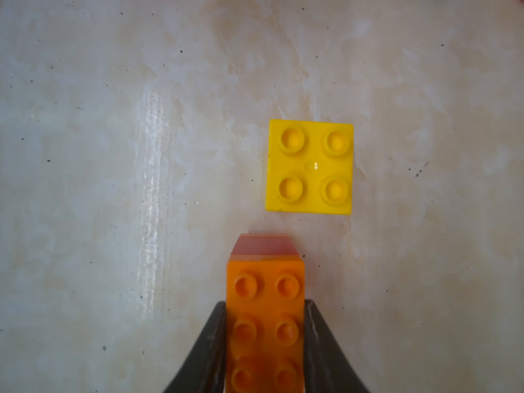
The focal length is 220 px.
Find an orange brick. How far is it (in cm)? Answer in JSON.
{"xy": [266, 265], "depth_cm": 8.7}
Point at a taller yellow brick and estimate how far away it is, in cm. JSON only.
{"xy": [309, 160], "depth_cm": 8.5}
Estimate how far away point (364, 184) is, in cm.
15.8
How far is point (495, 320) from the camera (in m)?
0.158
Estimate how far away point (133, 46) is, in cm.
15.6
